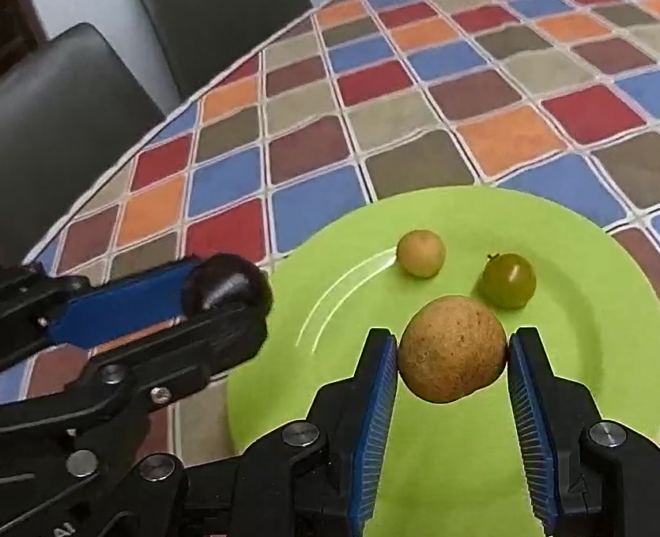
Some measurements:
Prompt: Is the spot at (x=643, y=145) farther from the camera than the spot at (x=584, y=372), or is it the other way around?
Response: The spot at (x=643, y=145).

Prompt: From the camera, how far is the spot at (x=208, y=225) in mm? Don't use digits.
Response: Three hundred seventy-five millimetres.

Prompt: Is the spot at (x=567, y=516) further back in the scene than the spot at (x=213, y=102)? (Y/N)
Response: N.

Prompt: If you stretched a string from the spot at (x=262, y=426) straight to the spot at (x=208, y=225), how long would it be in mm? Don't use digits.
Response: One hundred ninety millimetres.

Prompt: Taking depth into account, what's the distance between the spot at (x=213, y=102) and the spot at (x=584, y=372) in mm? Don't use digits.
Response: Four hundred seventy-one millimetres.

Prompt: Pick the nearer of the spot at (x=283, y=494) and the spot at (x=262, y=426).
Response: The spot at (x=283, y=494).

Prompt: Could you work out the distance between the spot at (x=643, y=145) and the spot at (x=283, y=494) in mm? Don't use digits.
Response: Three hundred thirty-nine millimetres.

